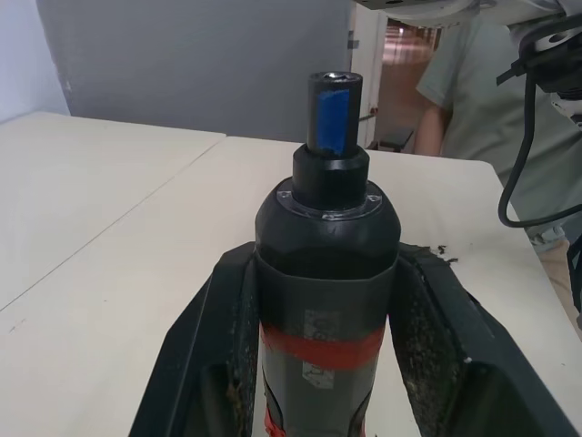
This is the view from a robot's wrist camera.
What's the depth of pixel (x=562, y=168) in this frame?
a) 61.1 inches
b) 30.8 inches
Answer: b
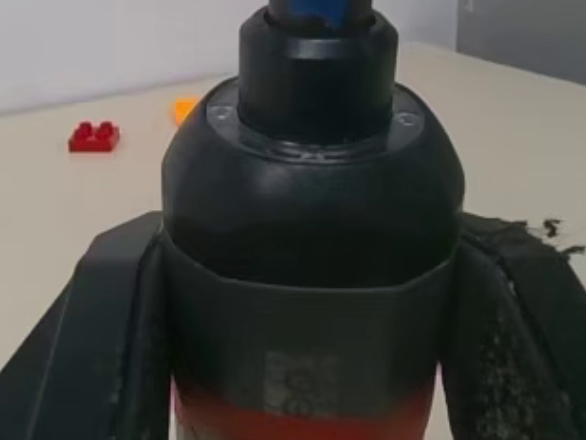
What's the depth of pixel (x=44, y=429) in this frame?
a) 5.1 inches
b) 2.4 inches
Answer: b
